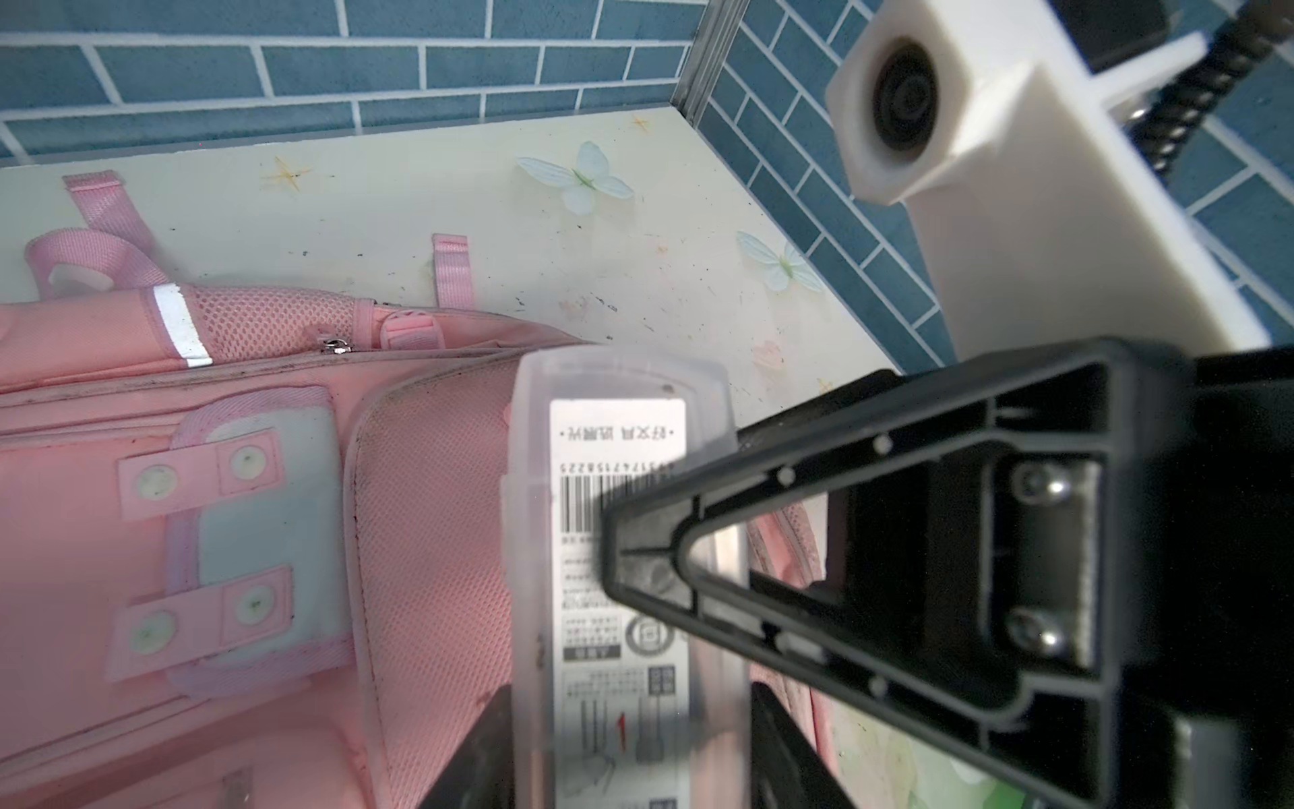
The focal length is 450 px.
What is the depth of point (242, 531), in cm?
19.1
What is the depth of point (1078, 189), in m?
0.072
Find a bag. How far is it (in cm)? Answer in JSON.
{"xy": [258, 630], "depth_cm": 17.7}
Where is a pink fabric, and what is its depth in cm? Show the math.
Pixel: (204, 611)
Opposite edges: (190, 590), (206, 656)
Span in the image = sqrt((206 - 190)^2 + (656 - 590)^2) = 68 px
Physical span ≈ 2.5 cm
Depth = focal length * physical span / span in the image = 450 * 2.5 / 68 = 16.5 cm
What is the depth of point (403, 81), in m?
0.421
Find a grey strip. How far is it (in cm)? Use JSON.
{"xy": [716, 29], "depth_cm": 56.8}
